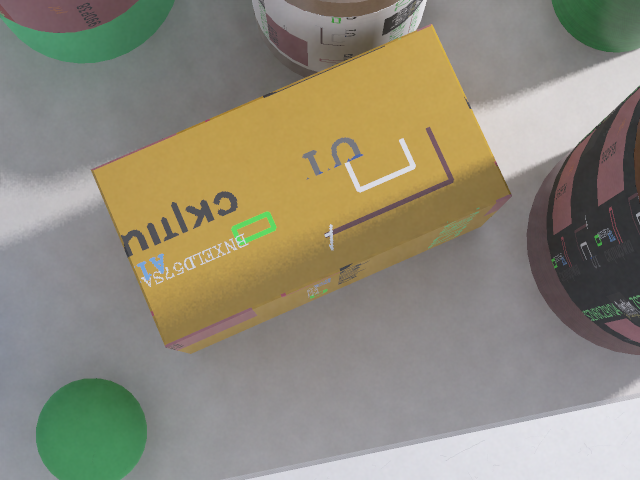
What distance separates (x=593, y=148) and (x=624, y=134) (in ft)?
0.139

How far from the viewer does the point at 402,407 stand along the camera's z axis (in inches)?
17.35

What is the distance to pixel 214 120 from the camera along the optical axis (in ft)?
1.243

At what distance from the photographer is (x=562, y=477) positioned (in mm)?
1227

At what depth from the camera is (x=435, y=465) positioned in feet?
4.032

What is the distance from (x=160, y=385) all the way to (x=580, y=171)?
7.13 inches

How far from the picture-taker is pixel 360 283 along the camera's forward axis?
0.447 meters

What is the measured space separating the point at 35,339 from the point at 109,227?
0.051 m

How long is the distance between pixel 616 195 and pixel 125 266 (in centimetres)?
20.7

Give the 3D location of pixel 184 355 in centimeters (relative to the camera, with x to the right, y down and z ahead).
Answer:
(-5.2, 4.4, 44.3)

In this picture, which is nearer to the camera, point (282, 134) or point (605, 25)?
point (282, 134)

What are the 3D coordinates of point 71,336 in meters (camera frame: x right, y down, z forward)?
(-0.096, 0.037, 0.444)

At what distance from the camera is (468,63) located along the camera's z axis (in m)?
0.458

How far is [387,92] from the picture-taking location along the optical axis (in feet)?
1.247

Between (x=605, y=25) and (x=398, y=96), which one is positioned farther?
(x=605, y=25)

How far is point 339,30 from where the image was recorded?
0.387 meters

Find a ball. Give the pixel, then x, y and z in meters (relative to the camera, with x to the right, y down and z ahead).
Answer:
(91, 431), at (-0.079, 0.066, 0.401)

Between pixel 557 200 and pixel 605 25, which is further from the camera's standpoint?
pixel 605 25
